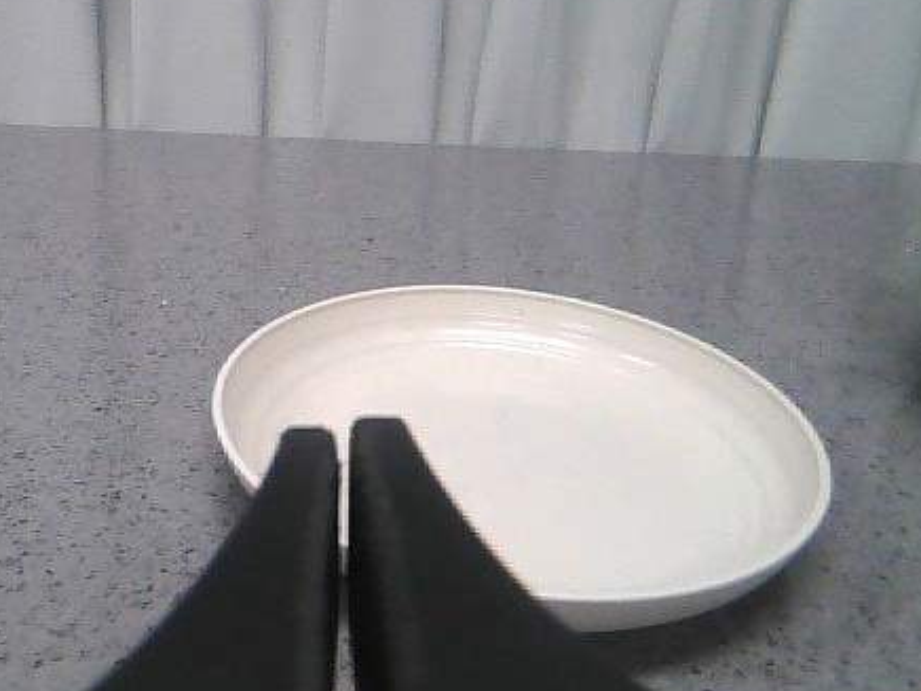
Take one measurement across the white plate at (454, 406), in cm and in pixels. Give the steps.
Actual size ≈ 19.5 cm
Edge pixels: (264, 326), (798, 551)
Apparent size = √((798 - 264)² + (551 - 326)²) = 579 px
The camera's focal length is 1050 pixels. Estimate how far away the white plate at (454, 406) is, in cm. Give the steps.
Depth = focal length · actual size / apparent size = 1050 · 19.5 / 579 = 35.4 cm
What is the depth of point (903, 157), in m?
0.788
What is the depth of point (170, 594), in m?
0.296
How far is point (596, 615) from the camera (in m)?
0.263
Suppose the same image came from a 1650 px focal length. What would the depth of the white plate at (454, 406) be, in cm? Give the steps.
Depth = focal length · actual size / apparent size = 1650 · 19.5 / 579 = 55.6 cm
